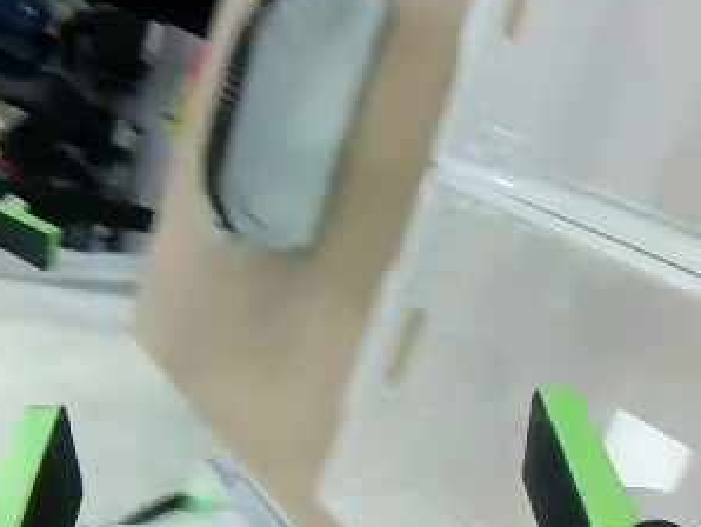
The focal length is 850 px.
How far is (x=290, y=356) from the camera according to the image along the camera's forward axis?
0.666 meters

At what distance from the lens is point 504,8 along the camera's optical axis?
45.0 cm

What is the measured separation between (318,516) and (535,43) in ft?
1.210

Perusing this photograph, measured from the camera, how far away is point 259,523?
880 millimetres

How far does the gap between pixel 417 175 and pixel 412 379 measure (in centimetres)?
15.1

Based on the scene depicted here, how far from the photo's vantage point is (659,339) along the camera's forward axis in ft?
1.402

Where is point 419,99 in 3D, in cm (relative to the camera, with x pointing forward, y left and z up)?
(58.8, -4.9, 11.3)

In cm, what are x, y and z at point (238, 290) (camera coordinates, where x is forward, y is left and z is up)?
(72.9, 9.5, -2.4)

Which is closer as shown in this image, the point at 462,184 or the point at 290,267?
the point at 462,184

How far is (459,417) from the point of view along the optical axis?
0.526m

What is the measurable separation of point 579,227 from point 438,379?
161 millimetres

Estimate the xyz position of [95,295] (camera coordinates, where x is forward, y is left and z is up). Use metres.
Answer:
(2.032, 0.622, -0.085)

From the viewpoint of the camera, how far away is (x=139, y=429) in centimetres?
200.4

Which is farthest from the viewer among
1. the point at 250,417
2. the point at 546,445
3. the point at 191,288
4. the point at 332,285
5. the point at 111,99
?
the point at 111,99

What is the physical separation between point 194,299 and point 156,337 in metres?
0.075

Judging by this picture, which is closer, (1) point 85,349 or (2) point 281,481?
(2) point 281,481

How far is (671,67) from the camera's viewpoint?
43.5cm

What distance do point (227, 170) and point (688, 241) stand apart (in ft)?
1.116

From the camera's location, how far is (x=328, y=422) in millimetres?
621

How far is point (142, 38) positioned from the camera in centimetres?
288.2

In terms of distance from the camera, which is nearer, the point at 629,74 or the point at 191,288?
the point at 629,74

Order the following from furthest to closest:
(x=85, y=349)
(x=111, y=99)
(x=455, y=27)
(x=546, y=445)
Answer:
(x=111, y=99), (x=85, y=349), (x=455, y=27), (x=546, y=445)

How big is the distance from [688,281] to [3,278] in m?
1.802
